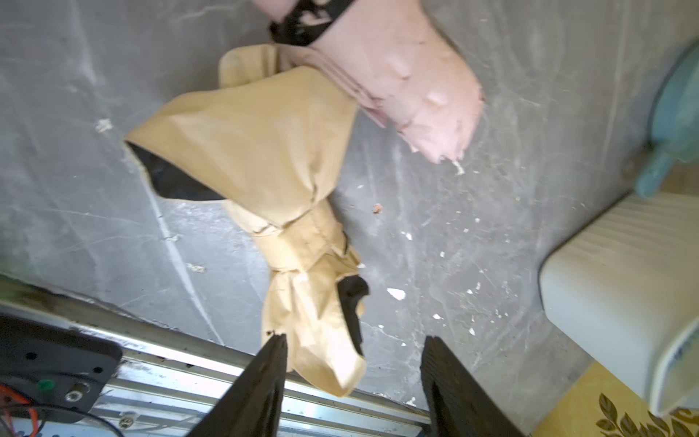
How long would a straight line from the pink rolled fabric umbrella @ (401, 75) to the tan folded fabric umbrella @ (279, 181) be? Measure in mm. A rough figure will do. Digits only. 97
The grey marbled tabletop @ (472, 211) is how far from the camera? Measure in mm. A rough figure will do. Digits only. 278
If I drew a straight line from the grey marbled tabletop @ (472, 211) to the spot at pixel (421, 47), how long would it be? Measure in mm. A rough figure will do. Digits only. 184
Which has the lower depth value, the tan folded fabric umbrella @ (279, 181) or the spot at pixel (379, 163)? tan folded fabric umbrella @ (279, 181)
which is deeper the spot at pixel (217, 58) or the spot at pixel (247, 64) spot at pixel (217, 58)
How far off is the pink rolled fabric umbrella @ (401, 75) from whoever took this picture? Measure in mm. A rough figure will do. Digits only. 153
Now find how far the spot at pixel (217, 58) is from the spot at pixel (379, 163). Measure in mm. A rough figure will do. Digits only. 144
